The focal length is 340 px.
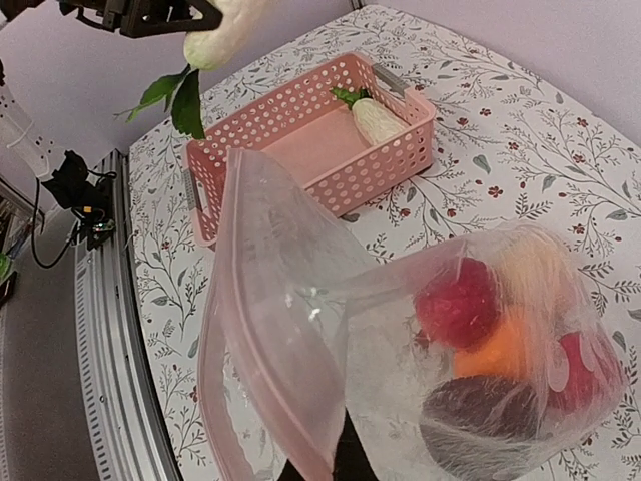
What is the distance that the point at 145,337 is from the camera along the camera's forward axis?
16.10 inches

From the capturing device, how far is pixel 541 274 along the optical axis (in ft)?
0.865

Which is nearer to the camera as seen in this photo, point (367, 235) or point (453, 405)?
point (453, 405)

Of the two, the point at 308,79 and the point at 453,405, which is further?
the point at 308,79

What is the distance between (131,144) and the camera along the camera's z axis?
2.498 feet

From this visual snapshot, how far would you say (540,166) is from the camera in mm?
351

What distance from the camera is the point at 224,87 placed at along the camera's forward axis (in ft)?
2.266

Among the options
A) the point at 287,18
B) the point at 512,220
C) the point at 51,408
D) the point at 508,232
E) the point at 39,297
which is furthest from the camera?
the point at 287,18

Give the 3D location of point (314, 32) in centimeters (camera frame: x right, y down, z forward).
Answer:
(-1.6, -48.4, 70.4)

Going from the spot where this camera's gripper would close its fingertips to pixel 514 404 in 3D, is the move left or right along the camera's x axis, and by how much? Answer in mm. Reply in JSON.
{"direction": "right", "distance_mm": 149}

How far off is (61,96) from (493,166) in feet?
2.842

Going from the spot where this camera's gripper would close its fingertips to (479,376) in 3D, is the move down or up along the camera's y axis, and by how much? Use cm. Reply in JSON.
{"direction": "down", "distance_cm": 5.6}

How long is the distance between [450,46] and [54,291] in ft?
2.948

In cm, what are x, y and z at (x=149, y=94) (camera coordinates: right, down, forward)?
(-16.2, -13.5, 27.3)

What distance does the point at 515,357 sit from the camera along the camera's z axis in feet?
0.742

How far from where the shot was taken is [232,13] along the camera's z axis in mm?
230

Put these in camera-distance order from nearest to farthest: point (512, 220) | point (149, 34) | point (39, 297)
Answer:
point (149, 34) < point (512, 220) < point (39, 297)

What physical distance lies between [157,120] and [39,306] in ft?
1.711

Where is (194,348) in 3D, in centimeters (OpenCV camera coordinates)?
(-15.2, 13.1, 37.6)

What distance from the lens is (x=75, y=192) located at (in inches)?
20.25

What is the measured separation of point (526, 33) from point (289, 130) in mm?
415

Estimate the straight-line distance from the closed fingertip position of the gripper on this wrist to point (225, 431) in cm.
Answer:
28.5

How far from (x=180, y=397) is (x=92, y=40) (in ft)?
2.375

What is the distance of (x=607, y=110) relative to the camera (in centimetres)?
34.8

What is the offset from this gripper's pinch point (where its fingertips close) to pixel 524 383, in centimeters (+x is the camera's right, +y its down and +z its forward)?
(15.7, 6.1, 12.5)

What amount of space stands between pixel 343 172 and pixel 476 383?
0.764ft
